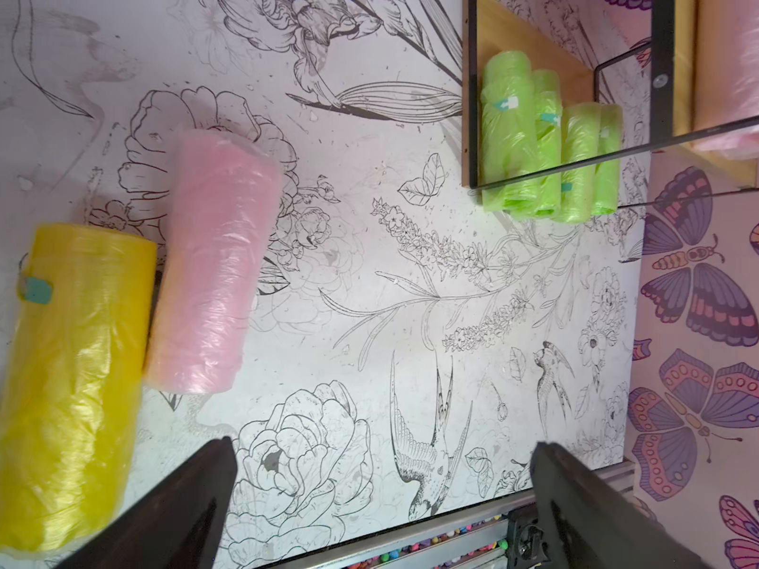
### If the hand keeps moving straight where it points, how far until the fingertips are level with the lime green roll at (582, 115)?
37 centimetres or so.

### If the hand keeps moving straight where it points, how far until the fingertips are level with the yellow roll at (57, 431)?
4 centimetres or so.

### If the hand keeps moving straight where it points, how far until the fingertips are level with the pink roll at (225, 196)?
12 centimetres or so.

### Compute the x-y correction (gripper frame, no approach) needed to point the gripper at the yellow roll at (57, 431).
Go 15 centimetres left and 3 centimetres down.

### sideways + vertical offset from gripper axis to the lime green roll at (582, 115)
It needs 24 centimetres right and 8 centimetres up.

